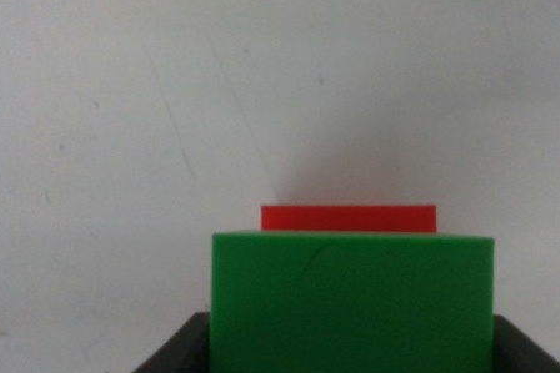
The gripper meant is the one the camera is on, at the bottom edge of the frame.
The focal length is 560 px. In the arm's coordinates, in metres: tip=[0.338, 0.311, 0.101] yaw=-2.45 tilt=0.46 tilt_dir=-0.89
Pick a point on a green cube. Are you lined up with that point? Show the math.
Green cube: at (351, 331)
Where the gripper would land: (343, 361)
Error right in the image: about 0.001 m
Error up in the image: about 0.007 m
Image right, in the arm's axes = (cos(yaw), sin(yaw)) = (cos(-2.45), sin(-2.45)) = (-0.770, -0.638)
Image up, in the arm's axes = (-sin(yaw), cos(yaw)) = (0.638, -0.770)
Move = error right * image right + error up * image up = 0.001 * (-0.770, -0.638) + 0.007 * (0.638, -0.770) = (0.004, -0.006) m
New position = tip + move = (0.338, 0.311) + (0.004, -0.006) = (0.342, 0.305) m
Distance to move = sqrt(0.004^2 + (-0.006)^2) = 0.007 m
Lined up (within 0.02 m)? 0.007 < 0.02, so yes
